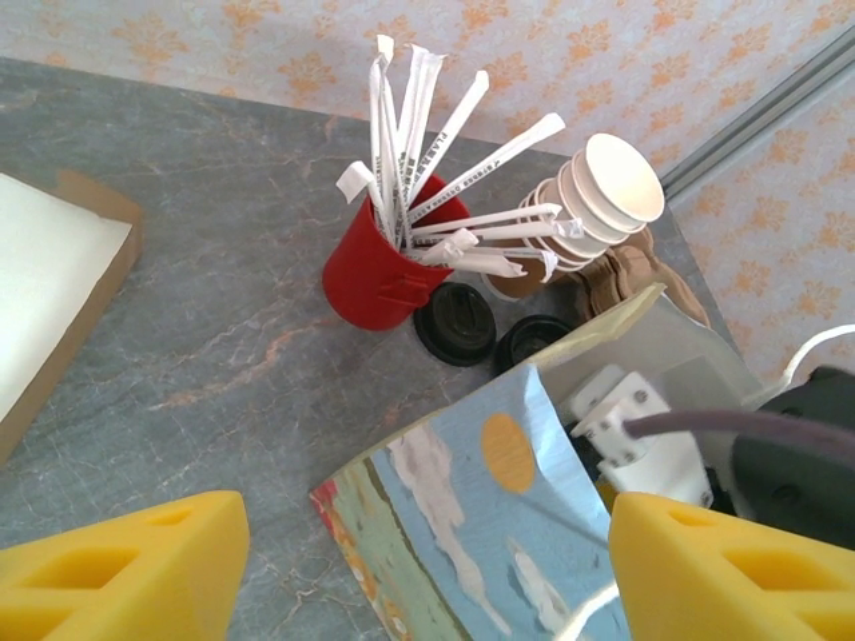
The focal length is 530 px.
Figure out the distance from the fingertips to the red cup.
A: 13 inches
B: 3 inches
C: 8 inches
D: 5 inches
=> A: 13 inches
